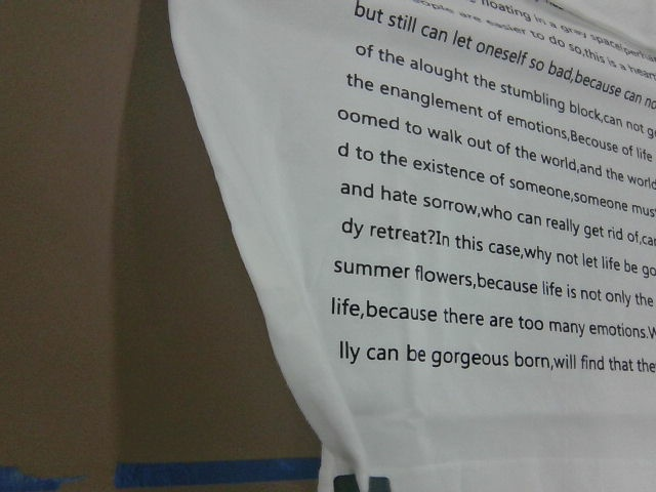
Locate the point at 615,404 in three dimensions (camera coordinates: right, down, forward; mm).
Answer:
(183, 99, 302)

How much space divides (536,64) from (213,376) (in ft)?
0.976

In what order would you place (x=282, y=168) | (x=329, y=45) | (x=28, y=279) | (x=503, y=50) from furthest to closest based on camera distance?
(x=503, y=50) > (x=329, y=45) > (x=282, y=168) > (x=28, y=279)

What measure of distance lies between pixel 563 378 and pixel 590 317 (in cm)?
4.8

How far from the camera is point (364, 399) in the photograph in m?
0.246

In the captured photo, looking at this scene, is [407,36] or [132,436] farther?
[407,36]

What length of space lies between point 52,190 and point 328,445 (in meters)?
0.168

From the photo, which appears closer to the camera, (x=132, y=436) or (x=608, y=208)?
(x=132, y=436)

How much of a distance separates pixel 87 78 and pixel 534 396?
29.8cm

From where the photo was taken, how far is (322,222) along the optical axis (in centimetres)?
25.9

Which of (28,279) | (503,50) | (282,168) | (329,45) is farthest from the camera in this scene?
(503,50)

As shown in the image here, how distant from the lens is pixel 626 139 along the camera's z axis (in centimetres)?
35.5

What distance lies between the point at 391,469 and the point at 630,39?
37.6 cm

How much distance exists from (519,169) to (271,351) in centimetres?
19.8

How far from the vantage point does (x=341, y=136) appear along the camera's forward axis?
273mm

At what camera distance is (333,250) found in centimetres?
25.7

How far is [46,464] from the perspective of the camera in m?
0.196

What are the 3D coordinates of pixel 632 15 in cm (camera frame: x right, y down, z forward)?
(24.9, -19.0, 38.6)

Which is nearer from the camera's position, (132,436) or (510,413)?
(132,436)

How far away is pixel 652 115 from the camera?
0.371m

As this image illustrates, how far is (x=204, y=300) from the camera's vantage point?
230 mm

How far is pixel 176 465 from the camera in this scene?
0.696 feet

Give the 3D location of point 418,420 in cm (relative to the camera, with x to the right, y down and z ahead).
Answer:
(4.8, 9.1, 25.3)
